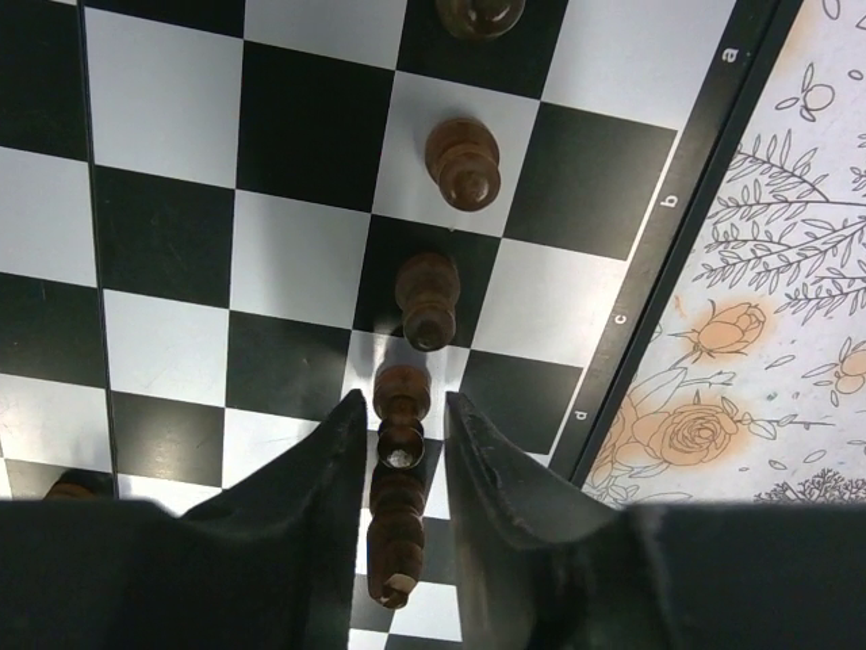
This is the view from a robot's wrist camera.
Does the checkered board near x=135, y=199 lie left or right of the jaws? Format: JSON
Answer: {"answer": "left"}
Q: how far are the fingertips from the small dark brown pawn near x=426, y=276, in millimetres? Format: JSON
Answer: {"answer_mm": 34}
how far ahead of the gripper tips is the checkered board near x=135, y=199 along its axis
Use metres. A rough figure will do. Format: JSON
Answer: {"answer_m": 0.03}
